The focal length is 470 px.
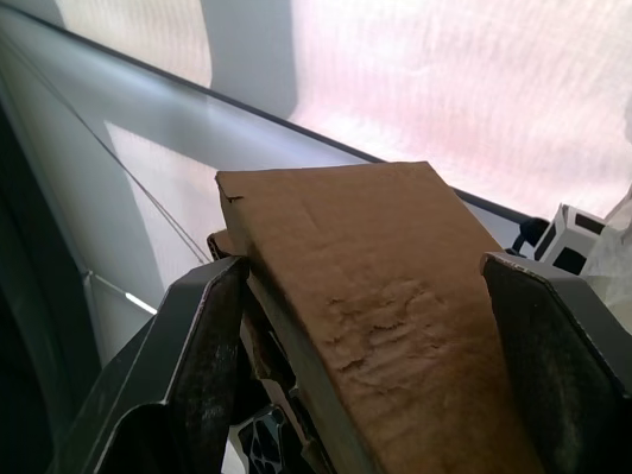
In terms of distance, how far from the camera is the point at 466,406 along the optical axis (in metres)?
0.08

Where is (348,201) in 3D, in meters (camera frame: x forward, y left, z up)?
(0.120, -0.009, 0.009)

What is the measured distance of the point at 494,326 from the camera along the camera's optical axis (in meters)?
0.10

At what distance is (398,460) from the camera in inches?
3.06

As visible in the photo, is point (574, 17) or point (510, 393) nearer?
point (510, 393)

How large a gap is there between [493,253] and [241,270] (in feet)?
0.18

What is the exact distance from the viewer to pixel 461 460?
7.8 cm

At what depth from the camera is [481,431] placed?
8.1 centimetres

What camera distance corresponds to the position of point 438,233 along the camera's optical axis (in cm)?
12.0

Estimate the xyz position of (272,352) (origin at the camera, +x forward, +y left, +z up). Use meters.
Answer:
(0.130, 0.012, -0.032)

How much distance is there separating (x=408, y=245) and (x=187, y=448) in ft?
0.22

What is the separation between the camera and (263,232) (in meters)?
0.11

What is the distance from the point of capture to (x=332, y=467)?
102 millimetres

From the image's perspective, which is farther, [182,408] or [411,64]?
[411,64]

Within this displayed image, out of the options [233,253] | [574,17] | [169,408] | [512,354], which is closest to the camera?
[169,408]

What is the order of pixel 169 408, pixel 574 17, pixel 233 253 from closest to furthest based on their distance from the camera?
pixel 169 408 → pixel 233 253 → pixel 574 17

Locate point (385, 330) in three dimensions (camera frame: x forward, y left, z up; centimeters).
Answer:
(9.4, -1.4, -1.9)

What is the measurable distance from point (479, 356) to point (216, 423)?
0.173ft

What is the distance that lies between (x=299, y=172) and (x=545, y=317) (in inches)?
2.77

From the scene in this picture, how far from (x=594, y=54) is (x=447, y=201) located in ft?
2.62

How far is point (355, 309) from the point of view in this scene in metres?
0.10

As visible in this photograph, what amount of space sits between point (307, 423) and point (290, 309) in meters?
0.04

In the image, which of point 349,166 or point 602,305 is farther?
point 349,166
